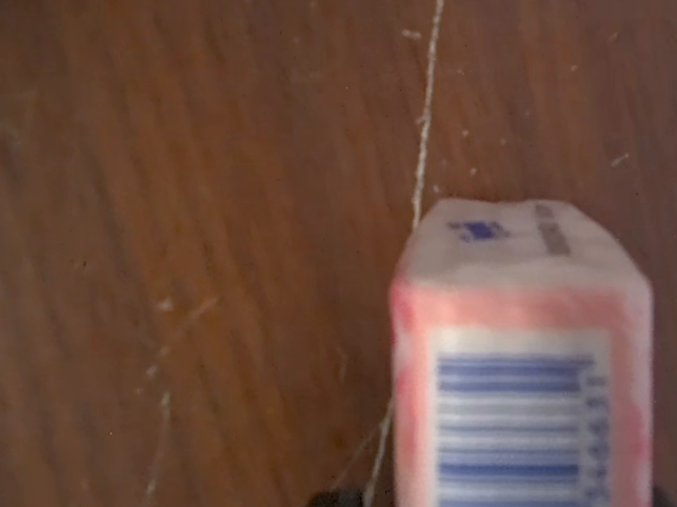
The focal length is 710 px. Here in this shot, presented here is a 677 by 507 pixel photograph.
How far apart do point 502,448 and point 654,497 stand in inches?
1.33

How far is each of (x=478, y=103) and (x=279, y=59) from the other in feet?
0.117

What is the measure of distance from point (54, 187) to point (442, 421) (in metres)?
0.064

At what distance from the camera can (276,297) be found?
116 millimetres

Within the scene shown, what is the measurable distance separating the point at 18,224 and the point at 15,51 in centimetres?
2.2

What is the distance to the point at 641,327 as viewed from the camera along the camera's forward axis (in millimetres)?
69

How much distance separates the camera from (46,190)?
0.104 metres

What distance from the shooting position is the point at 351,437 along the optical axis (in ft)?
0.399

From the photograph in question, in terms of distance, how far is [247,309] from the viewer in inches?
4.52

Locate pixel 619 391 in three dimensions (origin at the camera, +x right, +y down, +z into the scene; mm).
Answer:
(28, 13, 70)

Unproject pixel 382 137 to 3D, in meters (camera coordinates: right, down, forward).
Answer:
(0.008, -0.018, 0.117)

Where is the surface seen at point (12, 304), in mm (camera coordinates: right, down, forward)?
(-43, 5, 106)

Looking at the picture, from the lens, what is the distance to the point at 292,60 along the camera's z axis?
11.1cm

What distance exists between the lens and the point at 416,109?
11.8cm

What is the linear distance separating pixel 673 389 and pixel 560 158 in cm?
5.2

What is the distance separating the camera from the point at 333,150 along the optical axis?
0.115 meters

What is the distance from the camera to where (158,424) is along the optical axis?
0.374 ft

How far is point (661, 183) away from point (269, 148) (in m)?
0.079
